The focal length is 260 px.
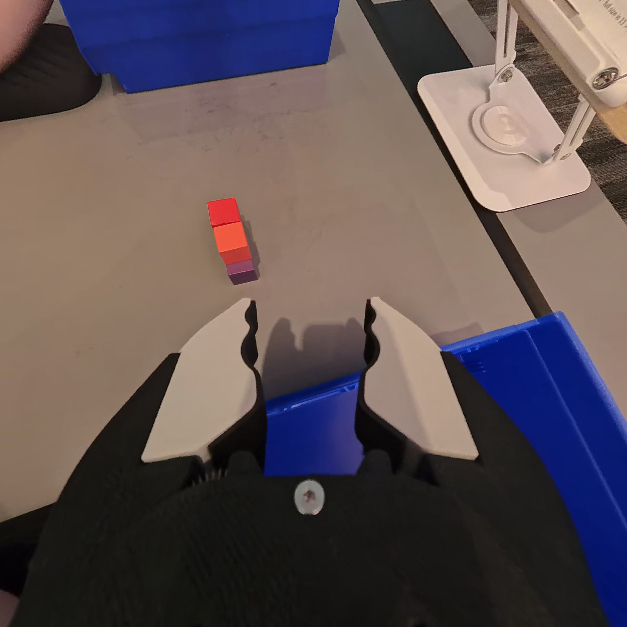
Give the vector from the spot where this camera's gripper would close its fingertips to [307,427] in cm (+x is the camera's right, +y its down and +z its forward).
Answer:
(-0.5, 10.9, 9.0)

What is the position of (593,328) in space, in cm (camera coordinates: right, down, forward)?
(30.2, 1.6, 28.3)

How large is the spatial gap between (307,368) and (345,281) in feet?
0.324

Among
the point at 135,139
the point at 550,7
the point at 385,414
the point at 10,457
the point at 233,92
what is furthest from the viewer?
the point at 233,92

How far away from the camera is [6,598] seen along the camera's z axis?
17.5 cm

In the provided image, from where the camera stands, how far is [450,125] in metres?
0.343

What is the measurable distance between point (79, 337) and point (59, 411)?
0.212 feet

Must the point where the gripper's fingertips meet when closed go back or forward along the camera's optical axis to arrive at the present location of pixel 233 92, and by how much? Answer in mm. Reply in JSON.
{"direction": "forward", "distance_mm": 193}

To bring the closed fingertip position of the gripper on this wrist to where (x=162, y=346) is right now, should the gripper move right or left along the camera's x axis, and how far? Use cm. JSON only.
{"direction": "left", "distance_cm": 14.1}

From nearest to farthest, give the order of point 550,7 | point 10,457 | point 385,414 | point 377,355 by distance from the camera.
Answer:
1. point 385,414
2. point 377,355
3. point 550,7
4. point 10,457

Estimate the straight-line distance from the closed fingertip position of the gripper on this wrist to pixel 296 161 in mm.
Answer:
246

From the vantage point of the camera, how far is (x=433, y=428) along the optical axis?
0.067 metres

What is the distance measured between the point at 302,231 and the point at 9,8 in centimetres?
36.6

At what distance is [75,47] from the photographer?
315 millimetres

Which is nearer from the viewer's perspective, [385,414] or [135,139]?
[385,414]

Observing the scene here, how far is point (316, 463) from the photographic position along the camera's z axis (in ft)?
0.750

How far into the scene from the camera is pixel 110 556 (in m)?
0.043

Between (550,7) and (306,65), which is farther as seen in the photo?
(306,65)

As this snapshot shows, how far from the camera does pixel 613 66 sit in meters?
0.177

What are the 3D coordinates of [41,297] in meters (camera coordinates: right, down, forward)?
(-0.261, -0.016, 0.253)

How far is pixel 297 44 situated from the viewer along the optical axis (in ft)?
1.086

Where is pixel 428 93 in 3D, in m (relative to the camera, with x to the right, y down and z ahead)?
(0.155, -0.297, 0.356)

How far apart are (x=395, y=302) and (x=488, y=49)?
440mm

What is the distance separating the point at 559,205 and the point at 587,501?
321 millimetres

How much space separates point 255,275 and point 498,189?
312mm

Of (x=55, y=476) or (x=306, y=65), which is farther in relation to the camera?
(x=306, y=65)

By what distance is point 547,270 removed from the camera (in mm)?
299
